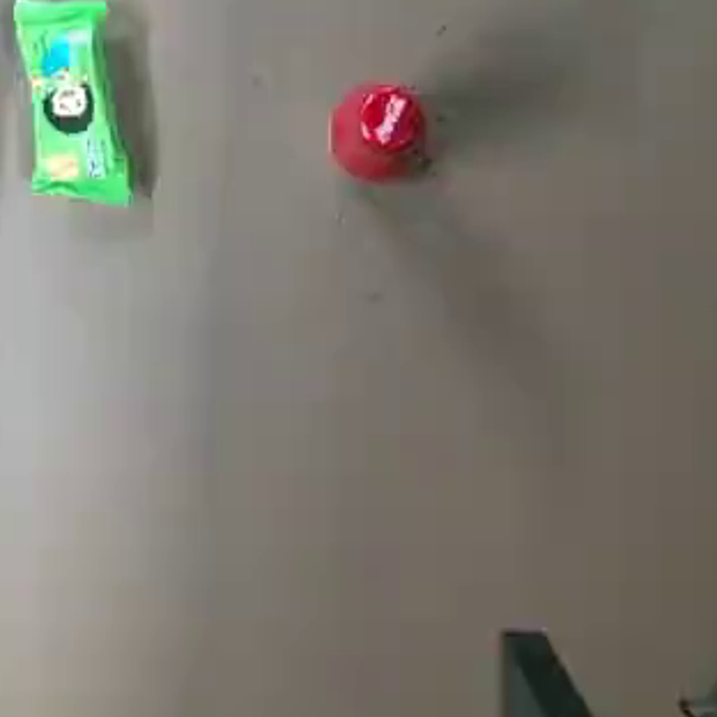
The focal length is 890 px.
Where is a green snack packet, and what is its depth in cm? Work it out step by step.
Location: (83, 162)
Endpoints: (61, 0), (83, 199)
Span in the image = √((83 − 61)² + (199 − 0)²) = 200 px
Real span ≈ 11.7 cm
Depth = focal length × real span ÷ span in the image = 890 × 11.7 ÷ 200 = 52.1 cm
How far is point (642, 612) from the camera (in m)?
0.588
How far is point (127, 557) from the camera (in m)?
0.599
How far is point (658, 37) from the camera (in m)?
0.544
